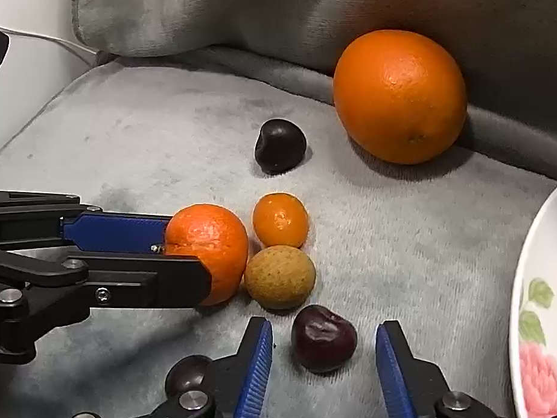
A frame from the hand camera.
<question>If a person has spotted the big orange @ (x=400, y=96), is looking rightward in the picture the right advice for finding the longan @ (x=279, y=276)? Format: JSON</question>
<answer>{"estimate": "no"}</answer>
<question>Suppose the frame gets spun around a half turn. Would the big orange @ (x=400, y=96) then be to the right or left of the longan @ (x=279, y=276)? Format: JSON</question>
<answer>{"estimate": "left"}</answer>
